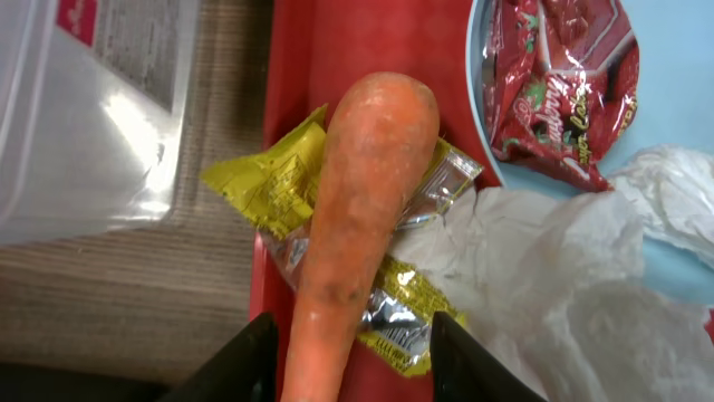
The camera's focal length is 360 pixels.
Operator: Guess how far the yellow wrapper seen at (262, 178) is from the lens. [metres]
Robot: Around 0.13m.
Operator: Guess how far the red wrapper seen at (563, 77) is from the lens. [metres]
Robot: Around 0.14m.
Operator: Guess how far point (424, 348) is from the lens. [metres]
Robot: Around 0.14m.
Operator: Guess how far the crumpled tissue seen at (558, 278) is from the lens. [metres]
Robot: Around 0.10m.
Operator: Guess how far the orange carrot seen at (363, 212) is from the lens. [metres]
Robot: Around 0.12m.
Operator: Guess how far point (637, 66) is from the lens. [metres]
Robot: Around 0.13m.
